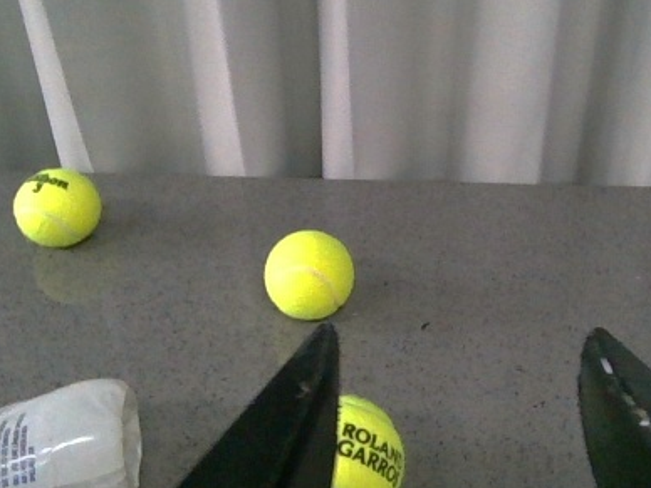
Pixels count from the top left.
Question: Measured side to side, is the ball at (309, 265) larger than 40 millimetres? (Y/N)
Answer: Y

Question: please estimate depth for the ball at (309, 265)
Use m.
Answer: 0.487 metres

